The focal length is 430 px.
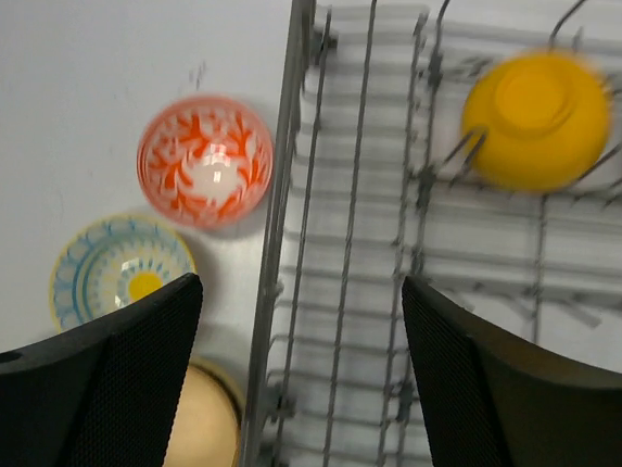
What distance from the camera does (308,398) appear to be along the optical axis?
0.380 meters

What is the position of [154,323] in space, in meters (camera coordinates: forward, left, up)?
(0.107, 0.039, -0.022)

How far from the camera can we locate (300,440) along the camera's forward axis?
375 millimetres

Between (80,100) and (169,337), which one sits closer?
(169,337)

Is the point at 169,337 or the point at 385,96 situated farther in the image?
the point at 385,96

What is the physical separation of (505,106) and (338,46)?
0.577 ft

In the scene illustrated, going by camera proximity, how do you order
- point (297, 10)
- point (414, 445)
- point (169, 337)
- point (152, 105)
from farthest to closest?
point (152, 105) → point (414, 445) → point (297, 10) → point (169, 337)

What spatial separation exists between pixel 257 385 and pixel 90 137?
1.078 feet

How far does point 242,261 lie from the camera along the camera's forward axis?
0.402 m

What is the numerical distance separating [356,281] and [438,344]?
0.949 feet

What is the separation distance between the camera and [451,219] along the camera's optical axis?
40.1 cm

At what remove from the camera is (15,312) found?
15.67 inches

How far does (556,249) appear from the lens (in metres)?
0.396

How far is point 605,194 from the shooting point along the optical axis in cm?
39.2

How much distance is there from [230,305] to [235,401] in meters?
0.094

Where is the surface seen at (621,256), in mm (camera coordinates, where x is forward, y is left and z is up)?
(393, -294, -22)

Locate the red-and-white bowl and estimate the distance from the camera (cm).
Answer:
(204, 161), 40.1 cm

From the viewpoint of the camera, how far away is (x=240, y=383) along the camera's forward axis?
0.384 meters
